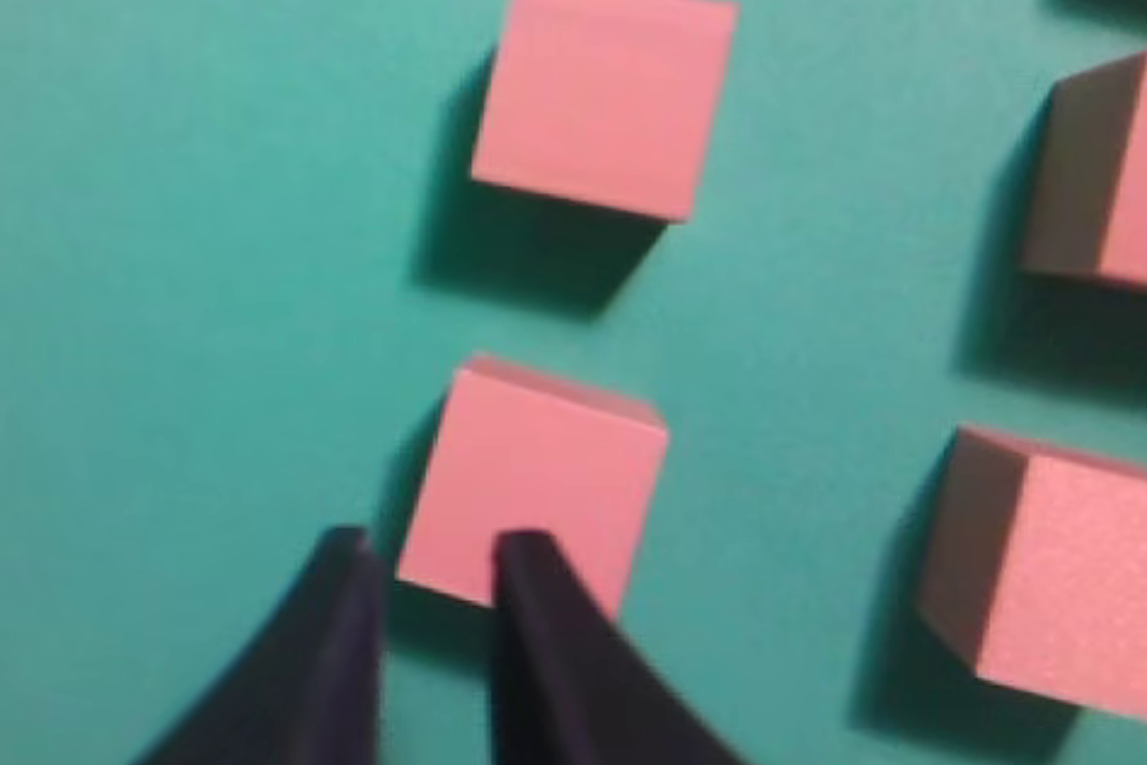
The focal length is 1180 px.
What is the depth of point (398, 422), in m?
0.190
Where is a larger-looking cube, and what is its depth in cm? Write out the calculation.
Location: (1090, 570)
Endpoints: (1051, 697), (1108, 462)
Apparent size = sqrt((1108 - 1051)^2 + (697 - 462)^2) = 242 px
Real size: about 3.1 cm
Distance from the camera = focal length * real size / apparent size = 1180 * 3.1 / 242 = 15.1 cm
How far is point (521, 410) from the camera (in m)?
0.165
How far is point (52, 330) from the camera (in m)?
0.195
